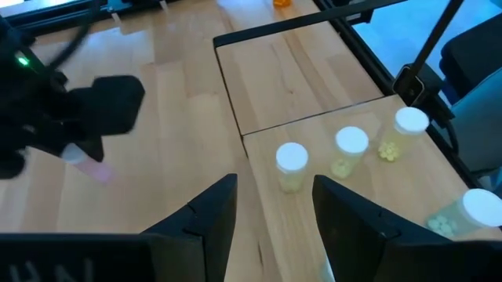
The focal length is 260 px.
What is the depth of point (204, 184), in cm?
32.7
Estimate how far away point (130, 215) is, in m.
0.316
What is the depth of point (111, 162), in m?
0.360
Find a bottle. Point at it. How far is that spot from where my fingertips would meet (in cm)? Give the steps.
Where the fingertips would meet: pixel (276, 187), depth ~ 11.0 cm
Bottle: pixel (400, 137), depth ~ 22.9 cm
Ahead = object depth - fingertip depth = 22.9 - 11.0 = 11.9 cm
Right of the fingertips ~ 12.4 cm
Down from the fingertips ~ -2.4 cm
Straight-line distance = sqrt(ahead**2 + right**2 + down**2) = sqrt(11.9**2 + 12.4**2 + (-2.4)**2) = 17.4 cm
